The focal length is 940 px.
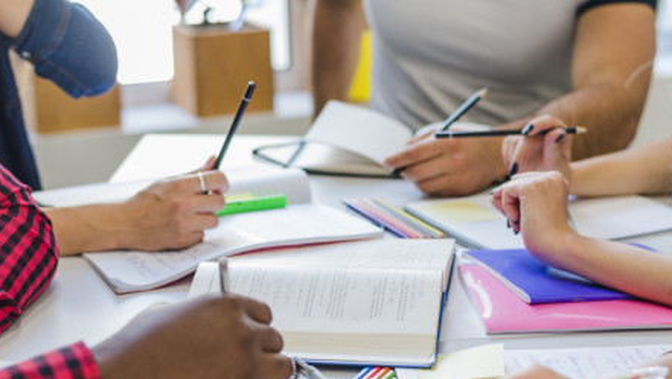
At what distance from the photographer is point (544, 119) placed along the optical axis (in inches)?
56.0

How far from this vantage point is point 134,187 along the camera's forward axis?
1.53m

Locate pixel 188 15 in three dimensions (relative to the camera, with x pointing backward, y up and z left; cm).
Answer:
(-279, 51, 44)

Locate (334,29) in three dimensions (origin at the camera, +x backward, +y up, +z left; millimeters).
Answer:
(-2367, 403, 3)

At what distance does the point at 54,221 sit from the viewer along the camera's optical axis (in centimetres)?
127

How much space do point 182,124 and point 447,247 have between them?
5.73ft

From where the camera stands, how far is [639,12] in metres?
1.77

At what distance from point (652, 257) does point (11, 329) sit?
28.5 inches

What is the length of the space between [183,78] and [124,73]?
21 centimetres

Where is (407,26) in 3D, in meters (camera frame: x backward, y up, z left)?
(-1.97, 0.34, -0.15)

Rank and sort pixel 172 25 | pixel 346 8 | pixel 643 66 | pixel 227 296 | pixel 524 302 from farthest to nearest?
pixel 172 25, pixel 346 8, pixel 643 66, pixel 524 302, pixel 227 296

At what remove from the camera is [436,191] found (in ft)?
4.92

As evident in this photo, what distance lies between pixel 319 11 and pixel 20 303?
57.5 inches

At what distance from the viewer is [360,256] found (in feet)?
3.82

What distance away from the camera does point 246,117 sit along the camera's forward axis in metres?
2.84

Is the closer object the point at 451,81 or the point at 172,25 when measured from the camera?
the point at 451,81

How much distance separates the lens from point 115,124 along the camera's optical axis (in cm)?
275

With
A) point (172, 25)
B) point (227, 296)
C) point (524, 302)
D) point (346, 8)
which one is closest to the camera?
point (227, 296)

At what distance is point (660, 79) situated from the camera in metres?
3.18

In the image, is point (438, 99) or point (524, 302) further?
point (438, 99)

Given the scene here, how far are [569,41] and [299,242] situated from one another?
0.90m

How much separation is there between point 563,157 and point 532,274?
37 centimetres

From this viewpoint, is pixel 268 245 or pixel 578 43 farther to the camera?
pixel 578 43
